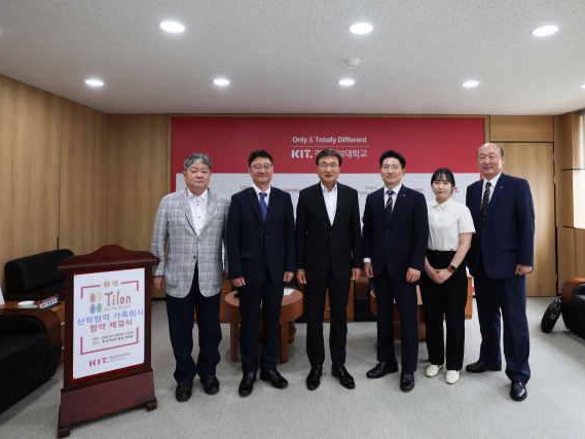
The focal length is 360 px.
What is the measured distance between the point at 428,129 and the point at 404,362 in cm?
405

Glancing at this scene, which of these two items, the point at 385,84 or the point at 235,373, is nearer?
the point at 235,373

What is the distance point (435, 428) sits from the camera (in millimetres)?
2315

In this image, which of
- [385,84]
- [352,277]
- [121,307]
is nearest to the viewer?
[121,307]

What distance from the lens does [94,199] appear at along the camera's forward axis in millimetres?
5440

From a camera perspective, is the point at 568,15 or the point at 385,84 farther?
the point at 385,84

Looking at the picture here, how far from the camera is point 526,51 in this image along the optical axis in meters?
3.27

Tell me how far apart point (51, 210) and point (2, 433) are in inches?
116

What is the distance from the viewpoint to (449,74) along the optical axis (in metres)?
3.89

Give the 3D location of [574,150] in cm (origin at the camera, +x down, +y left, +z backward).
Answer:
(-108, -440, -551)

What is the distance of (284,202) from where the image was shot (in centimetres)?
285

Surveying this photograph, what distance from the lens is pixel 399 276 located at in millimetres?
2754

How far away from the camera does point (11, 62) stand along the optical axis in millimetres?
3541

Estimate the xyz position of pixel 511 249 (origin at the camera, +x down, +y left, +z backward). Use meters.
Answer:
(0.23, -1.68, -2.72)

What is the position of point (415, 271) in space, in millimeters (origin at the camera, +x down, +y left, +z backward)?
(395, -930, -2682)

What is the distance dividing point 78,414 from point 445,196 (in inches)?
120

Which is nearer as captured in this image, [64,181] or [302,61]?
[302,61]

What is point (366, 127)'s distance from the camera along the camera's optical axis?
5.71 metres

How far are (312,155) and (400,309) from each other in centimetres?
341

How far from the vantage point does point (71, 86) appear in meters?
4.33

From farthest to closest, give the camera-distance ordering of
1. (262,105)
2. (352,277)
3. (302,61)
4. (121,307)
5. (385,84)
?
(262,105) → (385,84) → (302,61) → (352,277) → (121,307)

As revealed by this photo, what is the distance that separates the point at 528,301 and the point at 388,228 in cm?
422

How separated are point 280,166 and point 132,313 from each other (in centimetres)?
366
